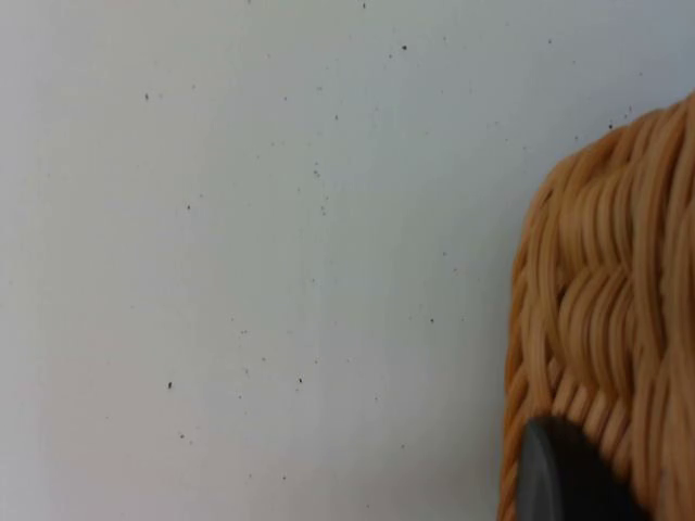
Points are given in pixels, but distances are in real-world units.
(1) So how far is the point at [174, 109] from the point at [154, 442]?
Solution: 8.3 centimeters
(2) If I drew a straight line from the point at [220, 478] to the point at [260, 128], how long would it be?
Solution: 9.1 centimeters
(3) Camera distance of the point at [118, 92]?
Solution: 15.8 centimeters
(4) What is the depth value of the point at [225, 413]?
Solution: 17.3 centimeters
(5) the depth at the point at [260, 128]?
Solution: 16.9 centimeters
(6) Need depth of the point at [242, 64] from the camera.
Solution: 16.7 centimeters
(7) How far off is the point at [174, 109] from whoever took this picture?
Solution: 16.3 centimeters
